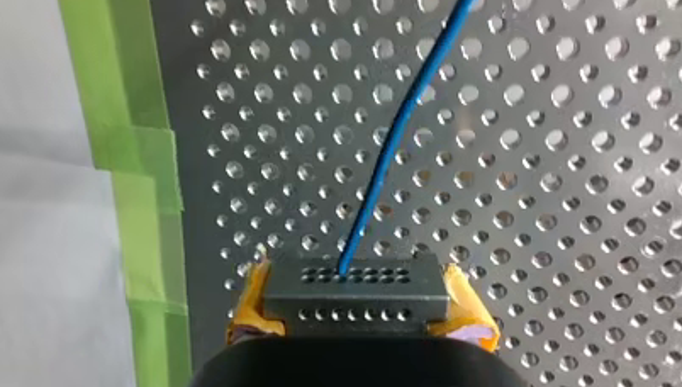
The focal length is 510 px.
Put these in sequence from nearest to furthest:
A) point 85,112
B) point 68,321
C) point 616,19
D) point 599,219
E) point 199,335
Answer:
point 616,19 → point 599,219 → point 85,112 → point 199,335 → point 68,321

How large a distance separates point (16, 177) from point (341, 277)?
0.275 metres

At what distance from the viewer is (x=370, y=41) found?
0.781 ft

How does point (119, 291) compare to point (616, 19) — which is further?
point (119, 291)

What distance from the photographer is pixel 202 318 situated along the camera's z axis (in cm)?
31.1

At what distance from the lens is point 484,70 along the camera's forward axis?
23.2 centimetres

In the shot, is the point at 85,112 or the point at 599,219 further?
the point at 85,112

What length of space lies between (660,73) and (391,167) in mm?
123

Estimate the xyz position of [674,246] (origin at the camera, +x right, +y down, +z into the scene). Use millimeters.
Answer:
(159, 25, 241)

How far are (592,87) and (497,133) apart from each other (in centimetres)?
4.4

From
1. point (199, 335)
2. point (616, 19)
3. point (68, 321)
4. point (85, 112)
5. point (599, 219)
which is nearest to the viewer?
point (616, 19)

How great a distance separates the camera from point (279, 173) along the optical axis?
10.61 inches

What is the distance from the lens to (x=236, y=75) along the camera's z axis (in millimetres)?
257

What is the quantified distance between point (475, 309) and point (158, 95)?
214 millimetres

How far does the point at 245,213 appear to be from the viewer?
0.923 feet

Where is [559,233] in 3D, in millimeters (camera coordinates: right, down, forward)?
(107, 20, 250)

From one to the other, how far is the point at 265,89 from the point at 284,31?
29 mm

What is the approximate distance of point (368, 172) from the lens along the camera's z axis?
25.9 cm

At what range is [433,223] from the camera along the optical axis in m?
0.261

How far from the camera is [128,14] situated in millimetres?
257

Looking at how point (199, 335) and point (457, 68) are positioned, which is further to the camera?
point (199, 335)

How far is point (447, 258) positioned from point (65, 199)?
0.732 ft

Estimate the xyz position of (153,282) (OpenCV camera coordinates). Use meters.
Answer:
(-0.113, 0.054, 0.309)
